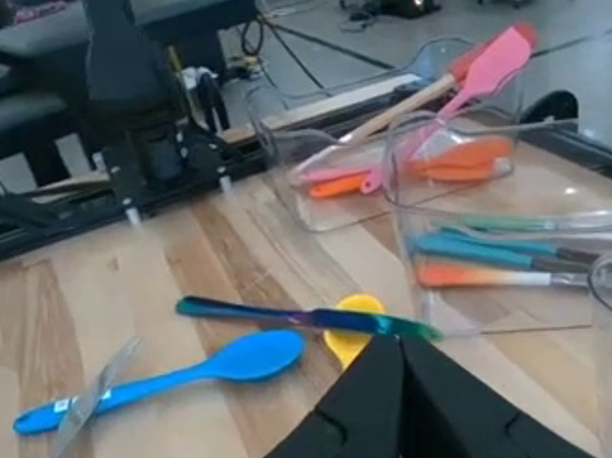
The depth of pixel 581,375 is 35.7 centimetres.
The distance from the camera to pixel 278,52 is 463.8 centimetres.
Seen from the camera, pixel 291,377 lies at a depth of 40.7 centimetres.
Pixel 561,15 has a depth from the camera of 422.9 centimetres.
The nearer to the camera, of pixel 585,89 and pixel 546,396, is pixel 546,396.
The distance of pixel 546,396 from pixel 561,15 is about 452.1 centimetres.
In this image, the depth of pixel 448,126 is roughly 60.4 centimetres.
